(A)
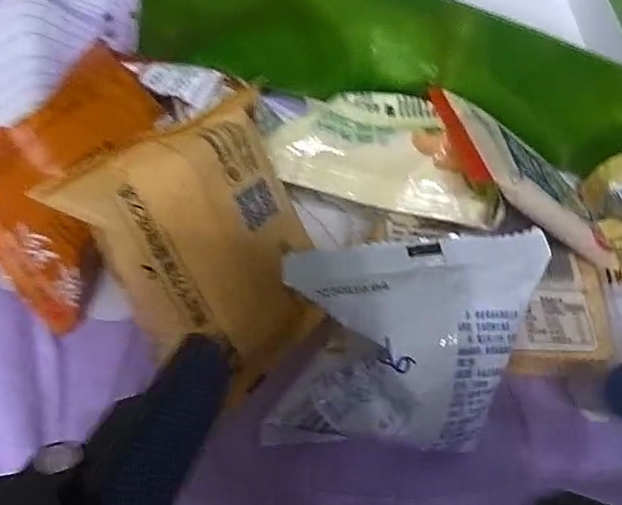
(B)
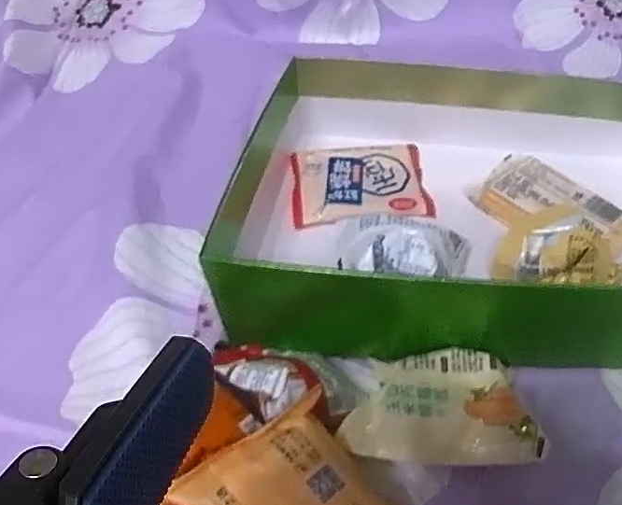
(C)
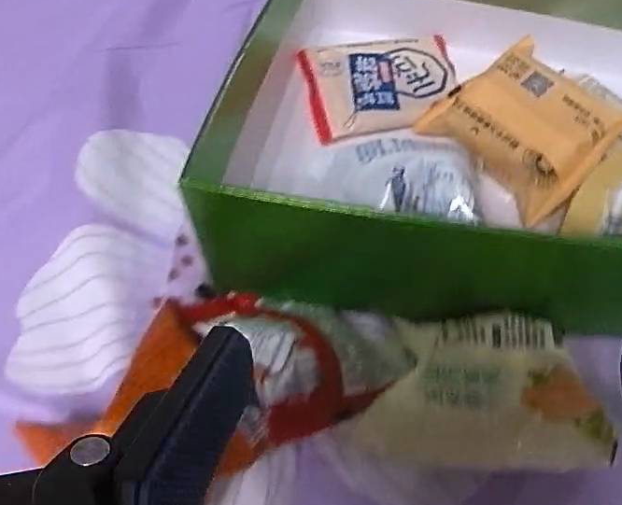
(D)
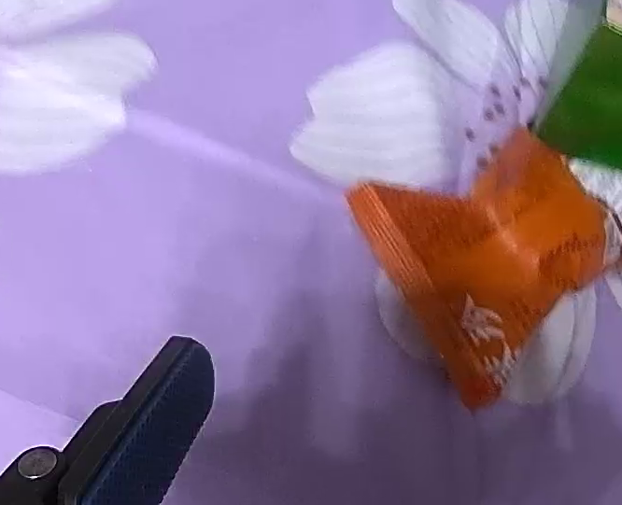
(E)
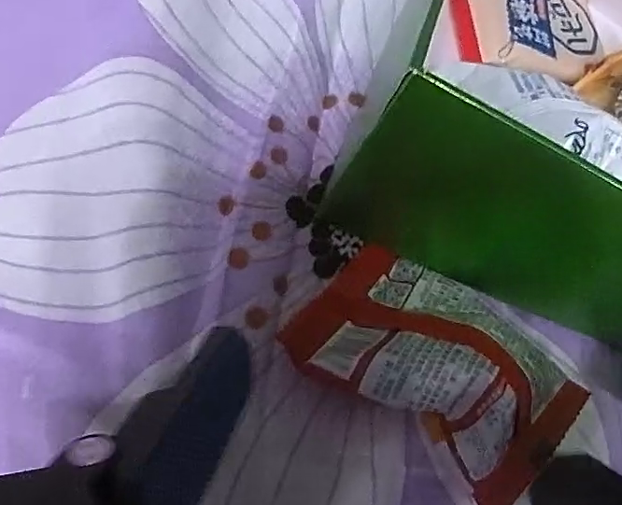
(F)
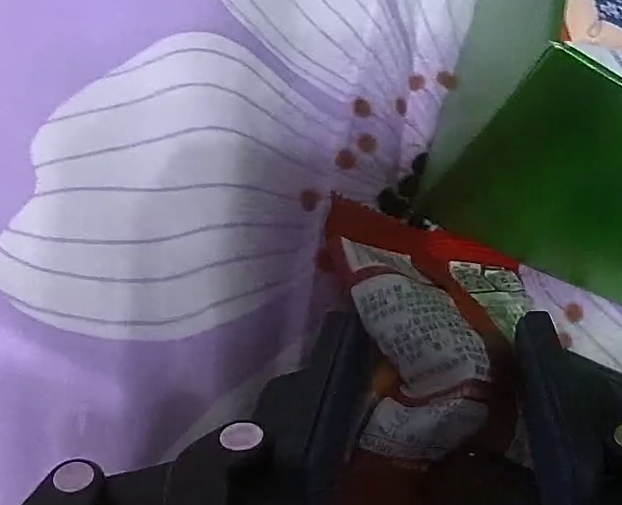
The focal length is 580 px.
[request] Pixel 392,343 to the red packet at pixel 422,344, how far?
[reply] About 6mm
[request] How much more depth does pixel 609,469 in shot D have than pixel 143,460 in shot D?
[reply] About 81mm
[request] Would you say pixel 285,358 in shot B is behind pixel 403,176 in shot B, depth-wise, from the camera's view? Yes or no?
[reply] No
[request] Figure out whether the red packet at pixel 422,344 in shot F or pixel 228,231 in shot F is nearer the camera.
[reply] The red packet at pixel 422,344 in shot F
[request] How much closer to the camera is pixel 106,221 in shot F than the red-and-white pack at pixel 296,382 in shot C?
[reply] 70mm
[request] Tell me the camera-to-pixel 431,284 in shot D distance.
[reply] About 176mm
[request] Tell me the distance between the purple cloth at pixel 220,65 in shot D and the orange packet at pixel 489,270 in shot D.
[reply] About 148mm
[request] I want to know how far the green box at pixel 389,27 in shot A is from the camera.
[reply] About 216mm
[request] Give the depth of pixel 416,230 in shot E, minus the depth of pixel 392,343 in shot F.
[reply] 46mm
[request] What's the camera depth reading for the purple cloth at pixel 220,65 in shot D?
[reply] About 242mm
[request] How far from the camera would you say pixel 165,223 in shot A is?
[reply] About 158mm
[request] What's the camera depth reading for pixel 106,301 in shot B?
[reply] About 346mm
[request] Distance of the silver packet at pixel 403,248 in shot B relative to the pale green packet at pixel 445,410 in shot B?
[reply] About 92mm
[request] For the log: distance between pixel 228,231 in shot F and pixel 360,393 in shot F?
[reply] About 51mm
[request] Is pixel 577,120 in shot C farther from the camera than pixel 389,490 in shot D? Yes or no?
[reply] Yes
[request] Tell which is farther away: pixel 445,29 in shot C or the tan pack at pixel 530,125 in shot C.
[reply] Pixel 445,29 in shot C
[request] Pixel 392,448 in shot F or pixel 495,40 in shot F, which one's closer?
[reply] Pixel 392,448 in shot F
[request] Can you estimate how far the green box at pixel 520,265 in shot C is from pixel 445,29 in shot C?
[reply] About 203mm
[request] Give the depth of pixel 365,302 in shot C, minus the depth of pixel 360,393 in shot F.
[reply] 130mm
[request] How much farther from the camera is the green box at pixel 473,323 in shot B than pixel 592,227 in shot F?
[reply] 139mm
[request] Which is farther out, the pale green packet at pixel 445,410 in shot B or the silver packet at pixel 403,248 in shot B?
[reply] The silver packet
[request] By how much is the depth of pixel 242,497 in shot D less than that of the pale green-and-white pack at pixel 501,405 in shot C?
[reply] 31mm
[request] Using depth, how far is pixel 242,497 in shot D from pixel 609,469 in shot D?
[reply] About 122mm
